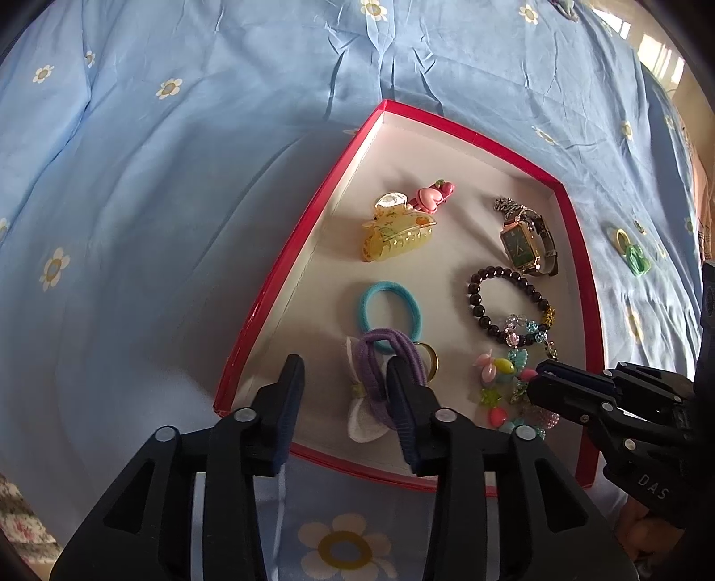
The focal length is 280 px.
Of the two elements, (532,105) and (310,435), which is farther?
(532,105)

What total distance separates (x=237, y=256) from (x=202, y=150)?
15.2cm

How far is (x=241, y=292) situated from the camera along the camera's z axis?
138mm

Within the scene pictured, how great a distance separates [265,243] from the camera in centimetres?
15.3

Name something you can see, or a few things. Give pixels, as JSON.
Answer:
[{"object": "hair tie", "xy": [389, 362]}]

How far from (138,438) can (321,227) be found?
0.157 metres

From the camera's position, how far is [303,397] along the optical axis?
0.120 metres

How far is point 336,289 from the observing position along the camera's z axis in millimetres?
148

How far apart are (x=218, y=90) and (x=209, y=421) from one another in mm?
391

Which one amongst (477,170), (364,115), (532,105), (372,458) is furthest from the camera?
(532,105)

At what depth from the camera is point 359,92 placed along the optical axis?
11.43 inches

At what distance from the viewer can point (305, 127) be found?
9.42 inches

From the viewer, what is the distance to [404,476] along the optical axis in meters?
0.097

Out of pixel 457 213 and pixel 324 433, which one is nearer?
pixel 324 433

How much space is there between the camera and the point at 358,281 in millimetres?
152

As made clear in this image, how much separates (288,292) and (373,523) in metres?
0.126

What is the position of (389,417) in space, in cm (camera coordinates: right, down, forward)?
(1.9, 5.3, 10.9)

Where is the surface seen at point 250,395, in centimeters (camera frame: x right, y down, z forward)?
(-4.3, 4.7, 11.6)
